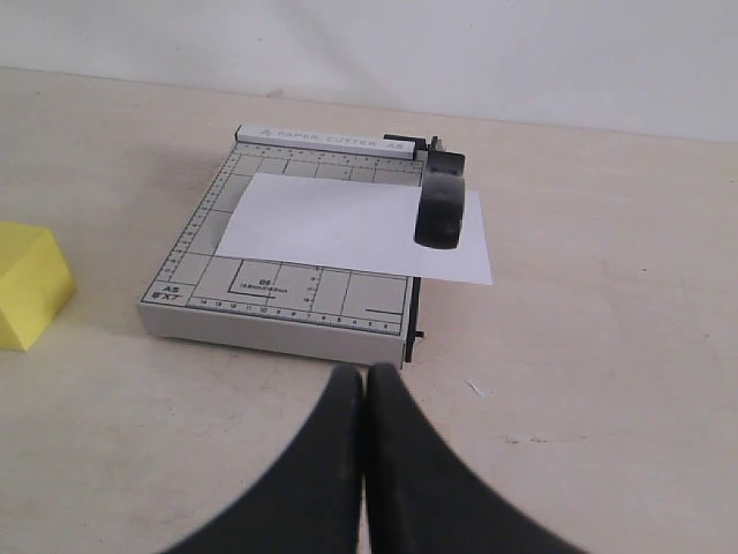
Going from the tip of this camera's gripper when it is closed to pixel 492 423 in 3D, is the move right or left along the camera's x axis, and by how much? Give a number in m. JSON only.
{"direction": "right", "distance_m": 0.079}

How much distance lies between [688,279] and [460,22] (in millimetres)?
327

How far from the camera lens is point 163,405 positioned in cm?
36.3

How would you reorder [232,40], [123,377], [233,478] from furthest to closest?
[232,40]
[123,377]
[233,478]

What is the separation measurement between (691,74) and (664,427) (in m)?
0.39

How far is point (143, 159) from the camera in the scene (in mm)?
575

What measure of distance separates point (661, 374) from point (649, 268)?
11.0cm

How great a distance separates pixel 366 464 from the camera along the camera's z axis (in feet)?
0.33

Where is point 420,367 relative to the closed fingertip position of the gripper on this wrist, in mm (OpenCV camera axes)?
(37, 47, 268)

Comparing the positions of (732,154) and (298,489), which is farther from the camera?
(732,154)

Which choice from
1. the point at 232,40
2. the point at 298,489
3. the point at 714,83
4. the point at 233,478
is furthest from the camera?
the point at 232,40

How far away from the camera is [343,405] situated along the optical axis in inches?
3.77

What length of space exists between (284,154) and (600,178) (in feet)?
1.02

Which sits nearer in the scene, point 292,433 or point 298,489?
point 298,489

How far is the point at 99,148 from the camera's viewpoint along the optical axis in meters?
0.59

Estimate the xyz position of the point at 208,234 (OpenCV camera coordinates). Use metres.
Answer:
(-0.120, -0.013, 0.430)

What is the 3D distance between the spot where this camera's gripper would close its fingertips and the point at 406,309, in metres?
0.26

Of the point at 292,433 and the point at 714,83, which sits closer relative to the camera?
the point at 292,433

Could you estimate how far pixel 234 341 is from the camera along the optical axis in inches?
15.18

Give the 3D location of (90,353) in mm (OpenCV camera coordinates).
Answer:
(-189, 70, 392)

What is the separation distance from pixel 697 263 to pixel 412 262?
24.8 centimetres

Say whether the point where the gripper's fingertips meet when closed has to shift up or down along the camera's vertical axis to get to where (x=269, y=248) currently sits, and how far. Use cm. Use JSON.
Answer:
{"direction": "up", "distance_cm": 3.4}

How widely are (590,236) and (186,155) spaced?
39.8cm

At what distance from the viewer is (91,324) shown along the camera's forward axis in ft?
1.35

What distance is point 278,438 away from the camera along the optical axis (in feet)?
1.14

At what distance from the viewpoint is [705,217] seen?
52.1cm

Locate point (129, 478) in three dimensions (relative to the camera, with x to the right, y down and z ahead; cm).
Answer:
(-13.5, 12.9, 32.7)
